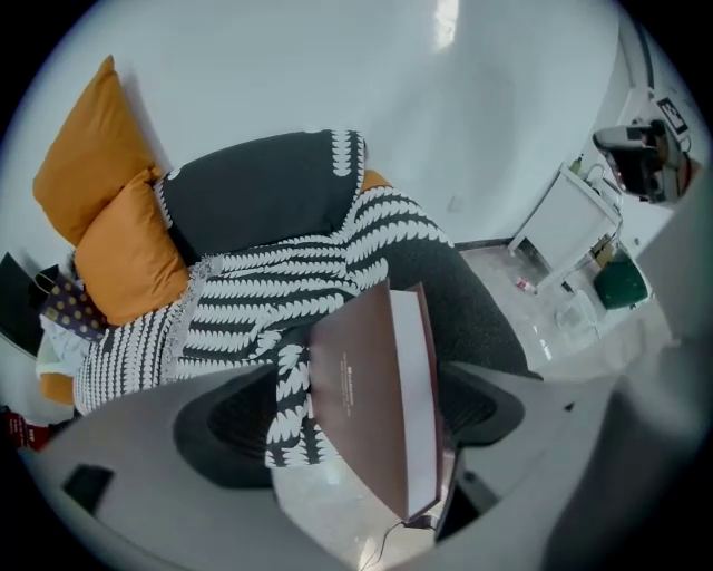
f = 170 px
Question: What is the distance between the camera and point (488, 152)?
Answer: ~18.7 inches.

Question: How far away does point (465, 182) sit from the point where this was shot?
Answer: ~23.4 inches.

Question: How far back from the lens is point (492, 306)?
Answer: ~7.4 inches.

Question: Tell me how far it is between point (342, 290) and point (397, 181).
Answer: ~18.6 inches.

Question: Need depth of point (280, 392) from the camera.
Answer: ~9.9 inches.

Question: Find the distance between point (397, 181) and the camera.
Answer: ~21.6 inches.

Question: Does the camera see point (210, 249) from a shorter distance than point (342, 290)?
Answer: No.

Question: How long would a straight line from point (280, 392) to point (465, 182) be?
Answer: ~37.3 inches.

